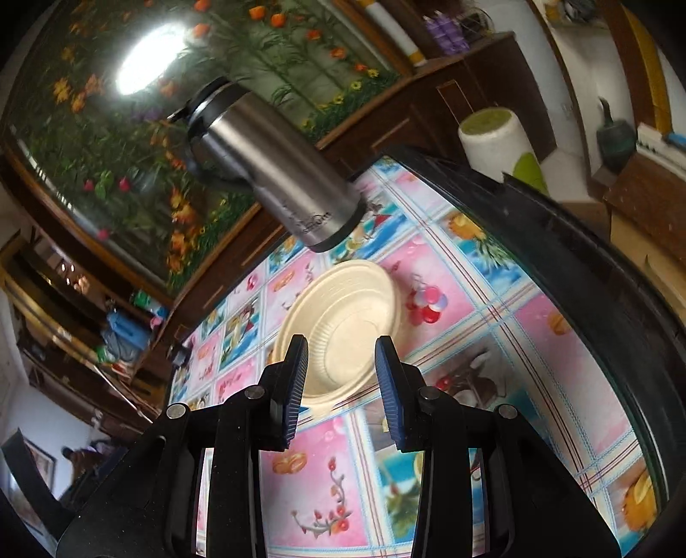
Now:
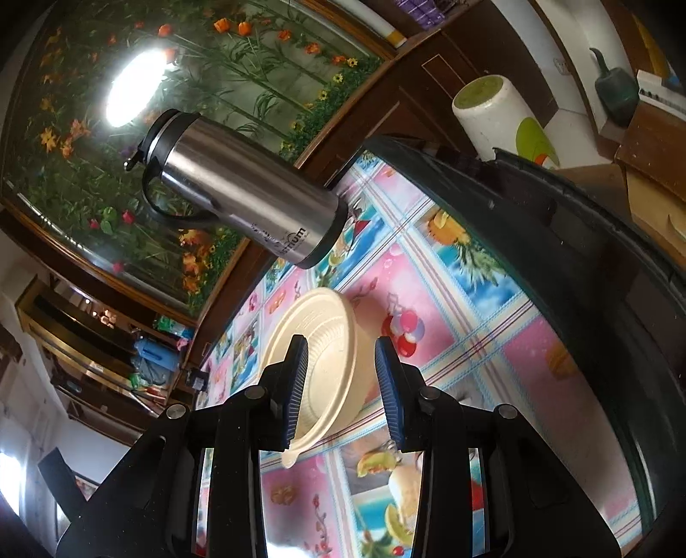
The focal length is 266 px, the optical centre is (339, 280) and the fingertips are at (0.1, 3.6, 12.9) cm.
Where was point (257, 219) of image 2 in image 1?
[286, 197]
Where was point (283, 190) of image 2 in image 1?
[314, 176]
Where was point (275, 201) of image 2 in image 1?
[304, 184]
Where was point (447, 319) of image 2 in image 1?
[467, 293]
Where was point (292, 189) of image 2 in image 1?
[322, 176]
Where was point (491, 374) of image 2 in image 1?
[506, 332]
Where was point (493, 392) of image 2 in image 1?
[509, 346]
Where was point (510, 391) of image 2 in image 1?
[522, 345]
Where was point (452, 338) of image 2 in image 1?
[472, 307]
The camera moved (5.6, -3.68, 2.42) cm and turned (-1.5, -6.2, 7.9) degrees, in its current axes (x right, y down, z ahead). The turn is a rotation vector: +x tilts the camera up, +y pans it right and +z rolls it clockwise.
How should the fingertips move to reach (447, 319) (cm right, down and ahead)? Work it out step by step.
Match in image 1: (467, 293)
Lens distortion: too large to triangulate
Depth by eye: about 16.7 cm
Right of the camera: about 7.3 cm
Down from the camera: about 2.6 cm
Offset = (right, down, depth) - fingertips = (7.3, 2.6, 16.7) - (0.1, 3.6, 12.9) = (7.2, -1.0, 3.8) cm
Would the fingertips close on that exact spot? no
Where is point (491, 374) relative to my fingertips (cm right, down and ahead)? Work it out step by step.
Match in image 1: (506, 332)
Lens distortion: too large to triangulate
Depth by eye: about 12.4 cm
Right of the camera: about 8.5 cm
Down from the camera: about 5.2 cm
Offset = (right, down, depth) - fingertips = (8.5, 5.2, 12.4) - (0.1, 3.6, 12.9) = (8.4, 1.6, -0.5) cm
Would the fingertips close on that exact spot? no
